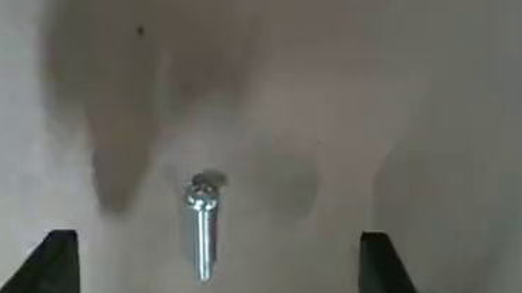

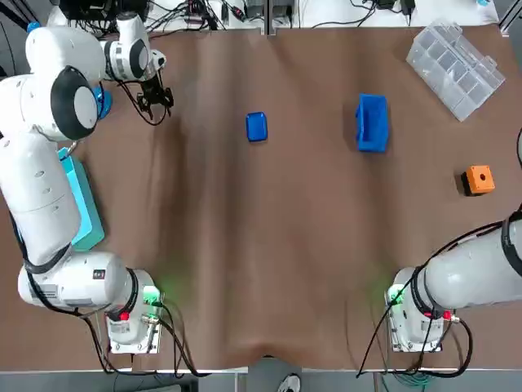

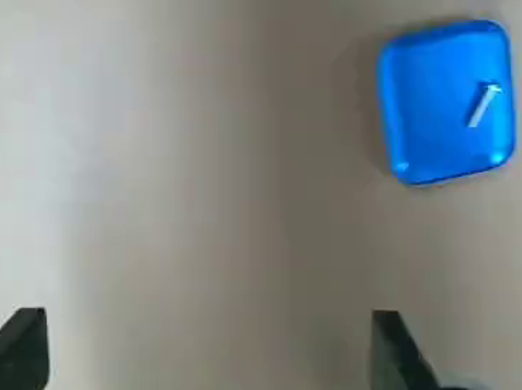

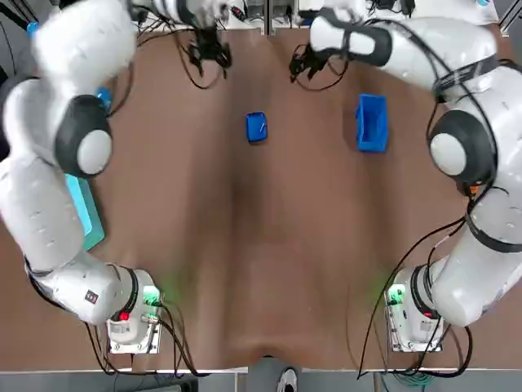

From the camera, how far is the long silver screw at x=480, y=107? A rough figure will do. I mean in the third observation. 37 centimeters
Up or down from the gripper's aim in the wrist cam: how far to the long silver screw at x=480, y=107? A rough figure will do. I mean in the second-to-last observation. up by 5 centimeters
